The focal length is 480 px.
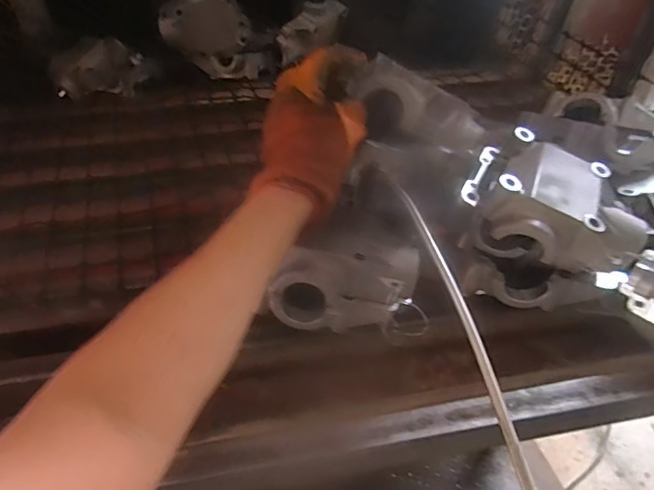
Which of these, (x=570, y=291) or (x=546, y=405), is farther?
(x=570, y=291)

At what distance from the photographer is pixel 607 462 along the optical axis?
150.7cm

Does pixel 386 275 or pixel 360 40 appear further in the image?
pixel 360 40

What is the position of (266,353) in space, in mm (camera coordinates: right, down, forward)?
(-62, 109, 473)

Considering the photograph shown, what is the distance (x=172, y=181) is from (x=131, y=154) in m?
0.10

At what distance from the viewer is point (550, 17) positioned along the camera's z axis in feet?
3.15

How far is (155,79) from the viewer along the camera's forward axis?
851 mm

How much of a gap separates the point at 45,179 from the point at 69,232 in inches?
4.99

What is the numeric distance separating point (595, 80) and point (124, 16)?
84.6cm

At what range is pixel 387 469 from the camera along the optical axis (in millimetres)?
1099

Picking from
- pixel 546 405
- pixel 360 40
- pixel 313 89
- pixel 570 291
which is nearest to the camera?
pixel 313 89

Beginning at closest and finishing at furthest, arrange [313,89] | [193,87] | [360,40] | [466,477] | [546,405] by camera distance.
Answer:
[313,89] → [546,405] → [193,87] → [360,40] → [466,477]

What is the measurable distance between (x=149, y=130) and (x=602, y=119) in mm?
619

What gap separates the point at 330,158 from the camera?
0.37 metres

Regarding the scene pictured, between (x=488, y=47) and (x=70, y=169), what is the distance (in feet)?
2.73

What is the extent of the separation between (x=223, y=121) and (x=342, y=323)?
42.9 centimetres

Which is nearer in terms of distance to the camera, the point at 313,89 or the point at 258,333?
the point at 313,89

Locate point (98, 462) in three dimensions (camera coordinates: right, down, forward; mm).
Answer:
(-112, 107, 223)

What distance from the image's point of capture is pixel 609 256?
467 millimetres

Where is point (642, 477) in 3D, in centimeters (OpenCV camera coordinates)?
(92.0, 68.6, 148.1)

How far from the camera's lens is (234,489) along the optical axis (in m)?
1.02

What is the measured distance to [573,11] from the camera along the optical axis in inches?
34.32

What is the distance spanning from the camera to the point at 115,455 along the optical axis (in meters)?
0.23
